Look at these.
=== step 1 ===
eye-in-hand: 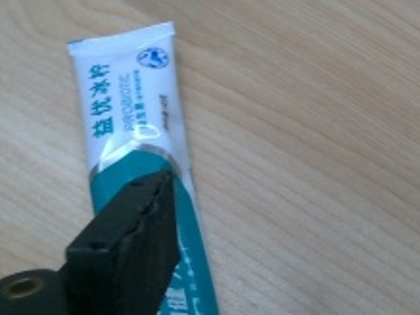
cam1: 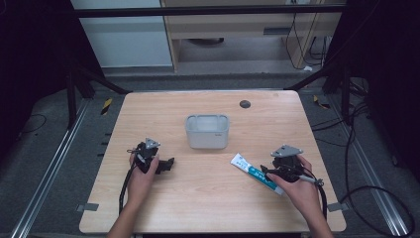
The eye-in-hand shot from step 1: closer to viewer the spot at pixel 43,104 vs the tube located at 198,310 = tube located at 198,310
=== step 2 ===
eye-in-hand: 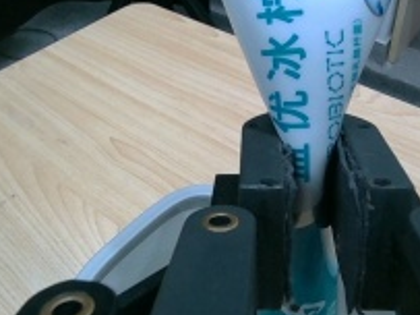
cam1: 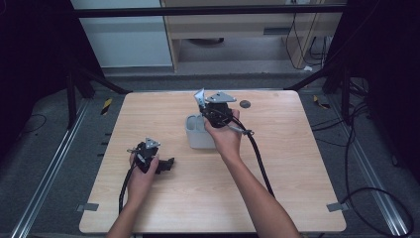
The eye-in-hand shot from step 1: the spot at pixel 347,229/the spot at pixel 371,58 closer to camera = spot at pixel 347,229
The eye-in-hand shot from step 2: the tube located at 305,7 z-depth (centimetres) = 7
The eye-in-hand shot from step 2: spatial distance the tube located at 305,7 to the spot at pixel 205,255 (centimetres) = 4
